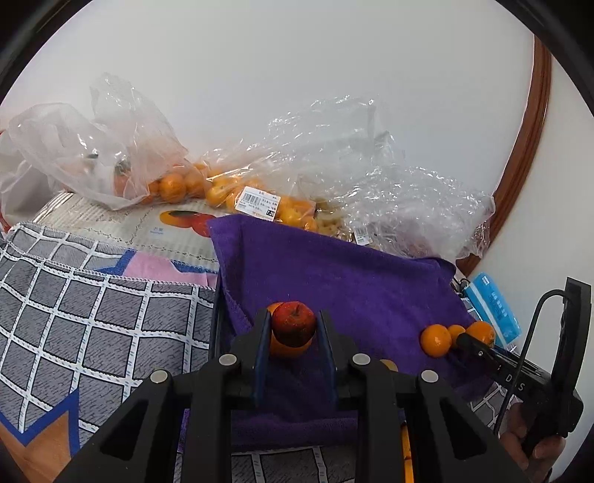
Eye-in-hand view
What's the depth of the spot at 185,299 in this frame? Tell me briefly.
I'd estimate 16.7 centimeters.

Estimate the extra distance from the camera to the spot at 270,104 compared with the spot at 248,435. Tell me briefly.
Close to 20.7 centimeters.

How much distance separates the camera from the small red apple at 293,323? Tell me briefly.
The small red apple at 293,323 sits about 10.8 centimeters away.

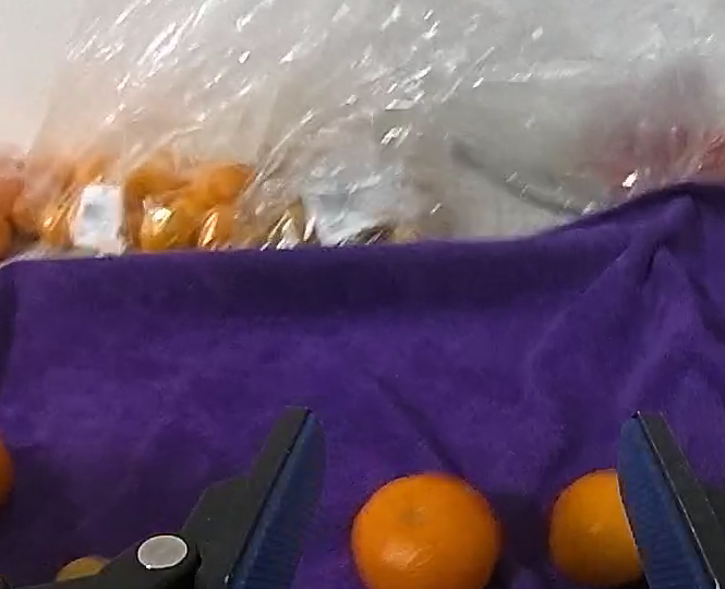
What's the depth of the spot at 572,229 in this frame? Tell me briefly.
I'd estimate 26.9 centimeters.

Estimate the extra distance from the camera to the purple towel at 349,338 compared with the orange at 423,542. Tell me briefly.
Close to 11.3 centimeters.

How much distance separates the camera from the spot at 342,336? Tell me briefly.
The spot at 342,336 sits about 28.3 centimeters away.

